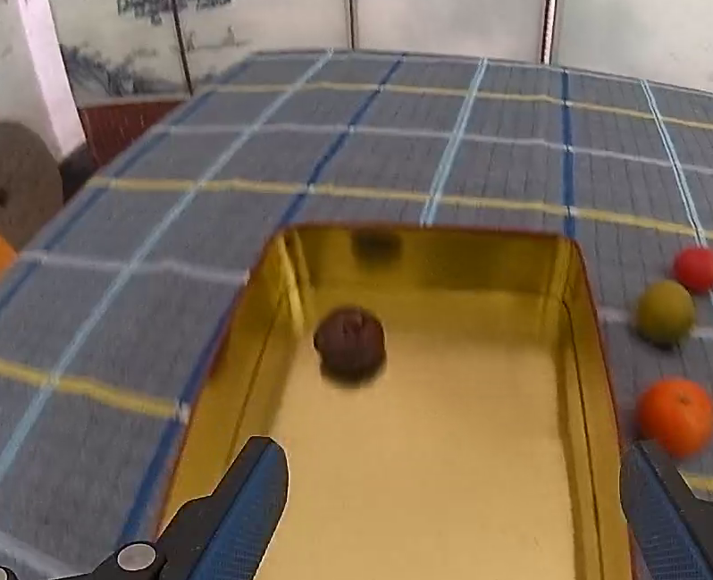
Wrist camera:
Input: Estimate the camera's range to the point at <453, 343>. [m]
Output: About 0.305 metres from the camera.
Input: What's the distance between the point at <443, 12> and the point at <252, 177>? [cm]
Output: I'd say 75.5 centimetres.
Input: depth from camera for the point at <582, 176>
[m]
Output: Estimated at 0.427 metres.
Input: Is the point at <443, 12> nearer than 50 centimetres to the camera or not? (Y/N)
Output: N
